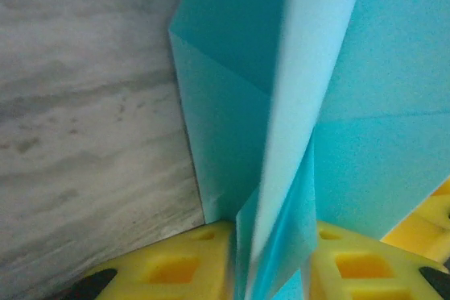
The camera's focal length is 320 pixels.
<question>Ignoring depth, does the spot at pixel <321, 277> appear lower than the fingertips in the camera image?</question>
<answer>yes</answer>
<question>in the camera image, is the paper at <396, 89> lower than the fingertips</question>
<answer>no</answer>
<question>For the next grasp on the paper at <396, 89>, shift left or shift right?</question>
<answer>right</answer>
